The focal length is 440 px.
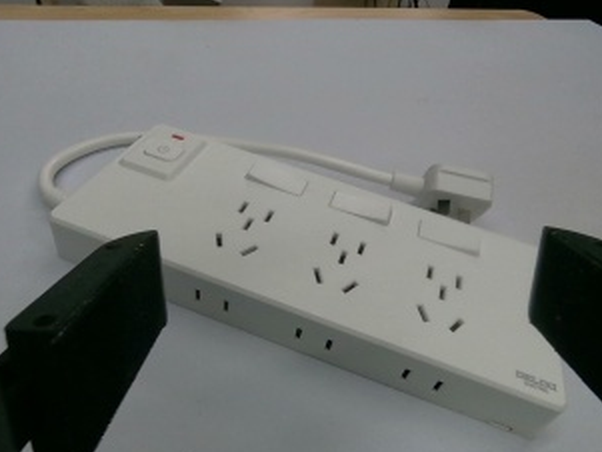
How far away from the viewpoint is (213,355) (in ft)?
0.57

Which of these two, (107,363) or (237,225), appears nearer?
(107,363)

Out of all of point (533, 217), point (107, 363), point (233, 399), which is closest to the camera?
point (107, 363)

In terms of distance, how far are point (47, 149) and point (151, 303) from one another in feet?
0.67

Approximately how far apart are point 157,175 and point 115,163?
0.076 feet

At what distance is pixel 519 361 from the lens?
16.3 centimetres

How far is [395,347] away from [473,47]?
0.42m

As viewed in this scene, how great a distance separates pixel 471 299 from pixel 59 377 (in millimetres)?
159

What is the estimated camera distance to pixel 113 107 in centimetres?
28.7

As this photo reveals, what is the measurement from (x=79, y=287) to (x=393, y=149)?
25.7 cm

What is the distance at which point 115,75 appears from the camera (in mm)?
316

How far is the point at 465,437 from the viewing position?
0.16 meters

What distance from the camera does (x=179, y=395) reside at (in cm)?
15.9

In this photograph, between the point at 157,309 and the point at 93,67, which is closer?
the point at 157,309

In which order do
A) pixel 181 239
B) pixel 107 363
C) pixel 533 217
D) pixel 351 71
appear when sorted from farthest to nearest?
1. pixel 351 71
2. pixel 533 217
3. pixel 181 239
4. pixel 107 363

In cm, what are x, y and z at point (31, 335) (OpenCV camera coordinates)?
(-3.9, 1.6, 6.2)

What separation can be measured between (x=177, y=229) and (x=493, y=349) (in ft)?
0.44

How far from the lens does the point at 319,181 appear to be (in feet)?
0.73

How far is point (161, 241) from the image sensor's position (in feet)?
0.59

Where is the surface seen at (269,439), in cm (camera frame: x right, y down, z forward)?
(-1.1, 7.5, 15.3)

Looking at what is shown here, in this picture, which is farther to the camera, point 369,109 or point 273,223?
point 369,109

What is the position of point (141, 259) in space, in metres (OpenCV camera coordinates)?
(-0.032, 0.007, 0.086)

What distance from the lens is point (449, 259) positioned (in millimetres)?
196
